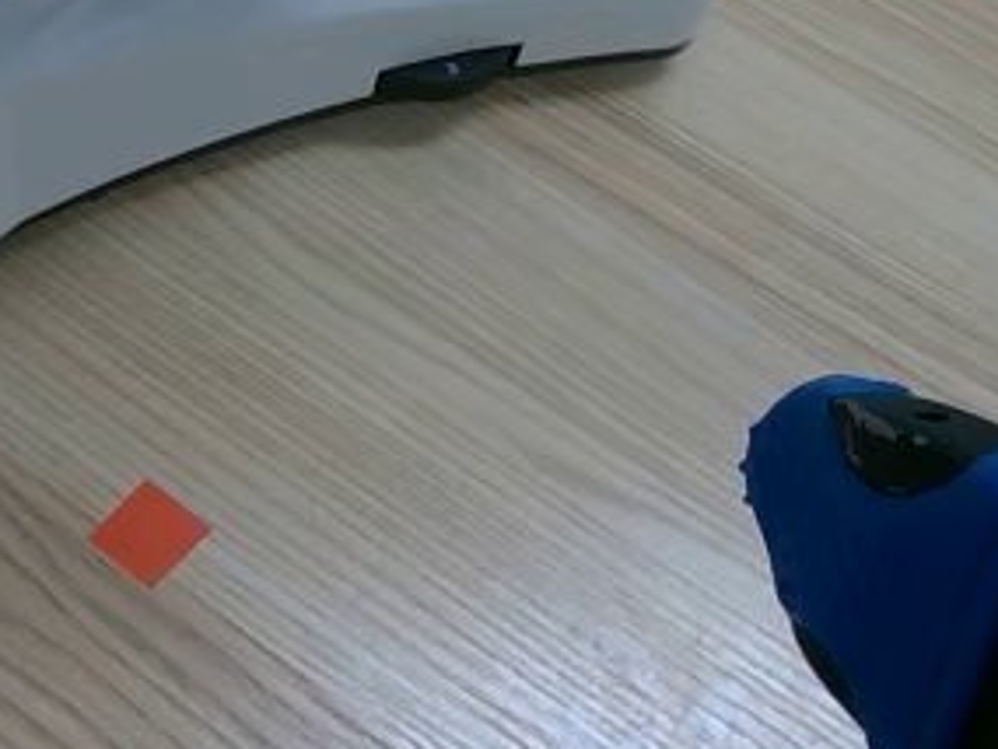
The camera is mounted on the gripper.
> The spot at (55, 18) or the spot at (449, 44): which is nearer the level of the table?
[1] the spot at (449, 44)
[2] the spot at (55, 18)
[1]
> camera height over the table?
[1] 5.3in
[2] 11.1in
[2]
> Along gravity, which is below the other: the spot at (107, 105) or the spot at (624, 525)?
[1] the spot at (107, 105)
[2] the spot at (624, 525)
[2]
